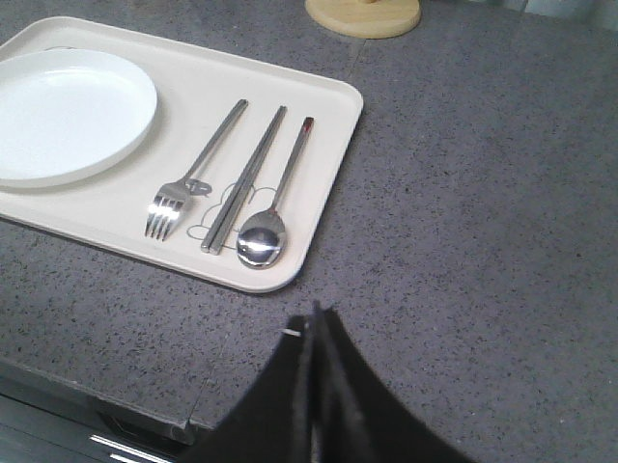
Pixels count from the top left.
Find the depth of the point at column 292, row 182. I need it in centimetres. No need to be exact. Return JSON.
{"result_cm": 42}
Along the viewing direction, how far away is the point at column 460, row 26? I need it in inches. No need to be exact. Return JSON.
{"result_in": 24}
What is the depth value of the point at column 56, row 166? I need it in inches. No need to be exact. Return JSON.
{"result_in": 16}
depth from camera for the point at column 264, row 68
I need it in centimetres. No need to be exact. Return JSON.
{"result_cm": 51}
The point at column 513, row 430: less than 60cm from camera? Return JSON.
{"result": true}
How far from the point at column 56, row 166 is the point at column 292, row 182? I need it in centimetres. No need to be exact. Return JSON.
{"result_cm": 20}
